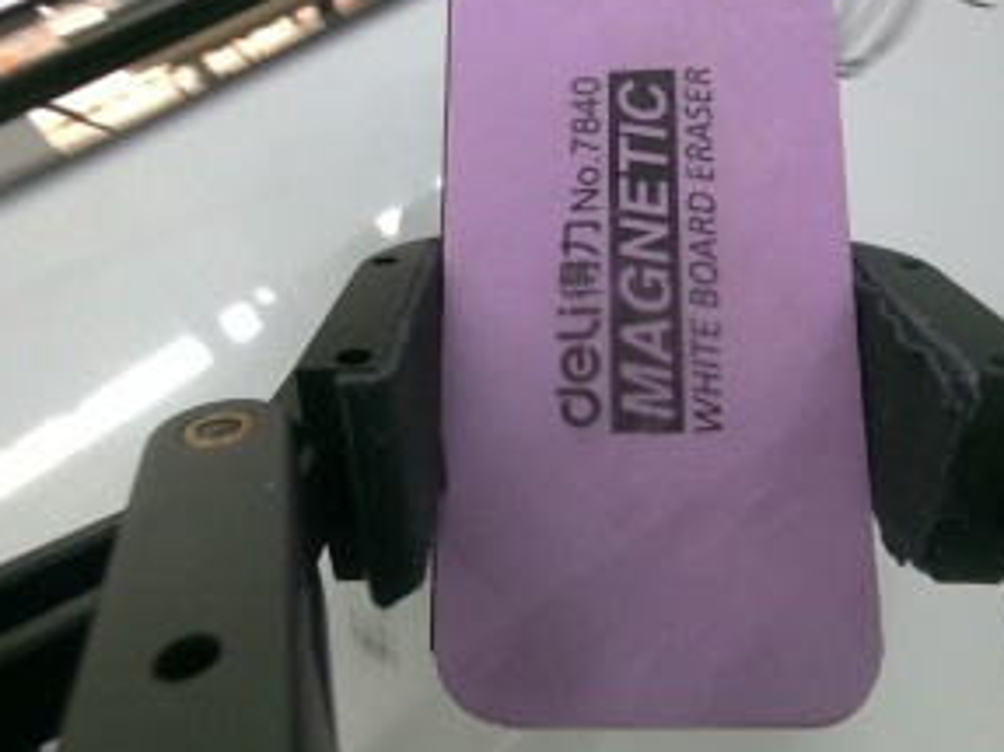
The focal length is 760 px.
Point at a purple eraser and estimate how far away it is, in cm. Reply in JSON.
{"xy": [659, 599], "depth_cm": 9.9}
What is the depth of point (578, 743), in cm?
28.8
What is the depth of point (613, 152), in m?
0.108
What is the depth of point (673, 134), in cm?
10.8
